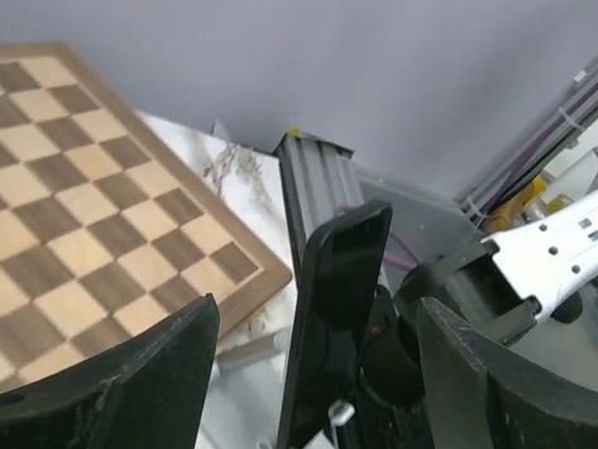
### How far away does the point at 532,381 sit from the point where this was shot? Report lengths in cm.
The depth is 7.9 cm.

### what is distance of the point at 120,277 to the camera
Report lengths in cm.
The camera is 32.4 cm from the point at 120,277.

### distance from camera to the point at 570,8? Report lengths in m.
About 0.510 m.

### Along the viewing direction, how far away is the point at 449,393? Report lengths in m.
0.104 m from the camera.

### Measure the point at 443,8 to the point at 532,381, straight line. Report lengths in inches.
My estimate is 19.3 in.

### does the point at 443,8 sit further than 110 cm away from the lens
No.

